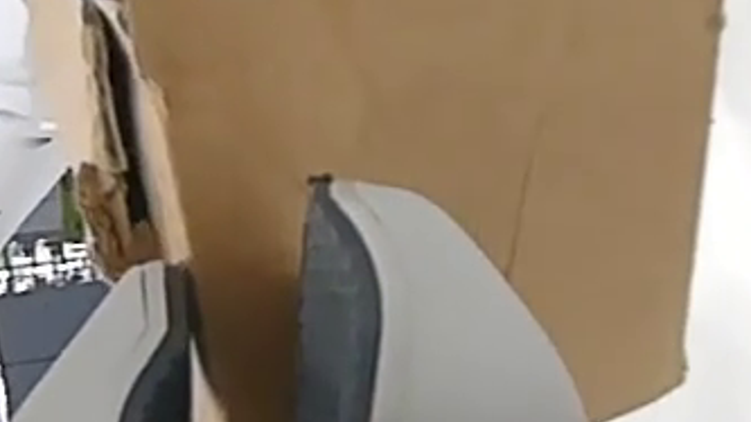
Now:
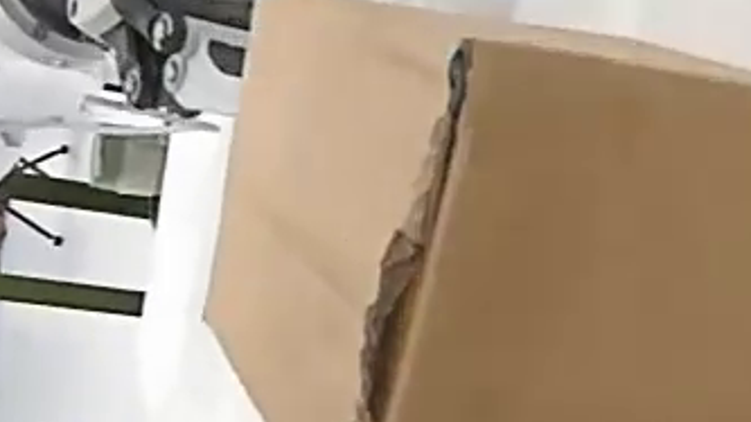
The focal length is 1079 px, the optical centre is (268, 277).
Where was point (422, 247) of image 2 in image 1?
moved
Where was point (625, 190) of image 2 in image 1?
moved
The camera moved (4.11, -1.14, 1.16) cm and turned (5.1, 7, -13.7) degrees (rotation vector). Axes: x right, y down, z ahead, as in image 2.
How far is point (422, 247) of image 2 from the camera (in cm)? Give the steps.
In image 1: it moved, so can't triangulate
Depth ≈ 14.5 cm
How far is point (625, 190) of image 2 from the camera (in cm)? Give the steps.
In image 1: it moved, so can't triangulate
Depth ≈ 14.7 cm
